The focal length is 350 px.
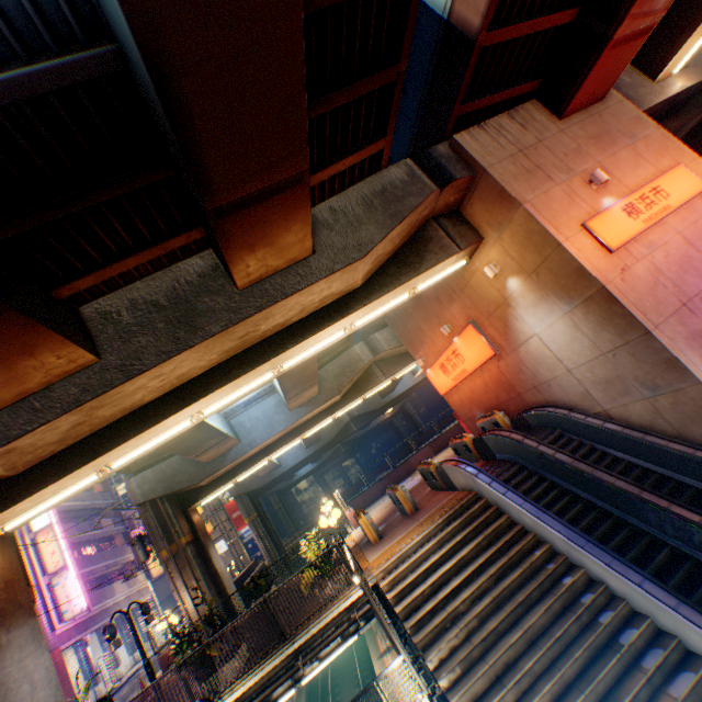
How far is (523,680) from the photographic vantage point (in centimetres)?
678

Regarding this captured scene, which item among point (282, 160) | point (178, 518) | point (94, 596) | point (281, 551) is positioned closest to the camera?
point (282, 160)

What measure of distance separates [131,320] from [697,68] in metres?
21.5

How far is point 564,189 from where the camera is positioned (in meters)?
9.98

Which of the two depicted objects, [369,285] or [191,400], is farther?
[369,285]

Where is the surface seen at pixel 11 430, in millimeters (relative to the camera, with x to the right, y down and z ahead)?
(-6702, 1570, 6930)

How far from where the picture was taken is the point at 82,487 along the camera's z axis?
356 inches

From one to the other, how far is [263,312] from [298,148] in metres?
3.61

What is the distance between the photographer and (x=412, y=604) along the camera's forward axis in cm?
892

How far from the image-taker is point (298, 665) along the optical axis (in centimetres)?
973

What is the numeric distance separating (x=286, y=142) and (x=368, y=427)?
6621 cm

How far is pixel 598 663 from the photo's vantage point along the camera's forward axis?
21.4 ft

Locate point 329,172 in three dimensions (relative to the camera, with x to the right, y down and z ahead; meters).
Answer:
(-0.55, -4.57, 9.00)

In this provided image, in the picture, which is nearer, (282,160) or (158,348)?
(282,160)

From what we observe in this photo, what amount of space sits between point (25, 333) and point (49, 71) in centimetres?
401

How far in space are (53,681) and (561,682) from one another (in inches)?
415

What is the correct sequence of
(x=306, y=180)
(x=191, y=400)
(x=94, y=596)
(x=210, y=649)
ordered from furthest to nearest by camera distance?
(x=94, y=596), (x=210, y=649), (x=191, y=400), (x=306, y=180)

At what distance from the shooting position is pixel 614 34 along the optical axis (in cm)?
895

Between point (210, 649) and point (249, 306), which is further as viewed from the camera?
point (210, 649)

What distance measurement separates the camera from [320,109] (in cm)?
733

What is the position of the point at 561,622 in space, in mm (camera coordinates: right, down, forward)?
(4346, 5616, 7262)

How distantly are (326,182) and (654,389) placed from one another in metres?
10.2

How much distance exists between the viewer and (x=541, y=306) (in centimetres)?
1084
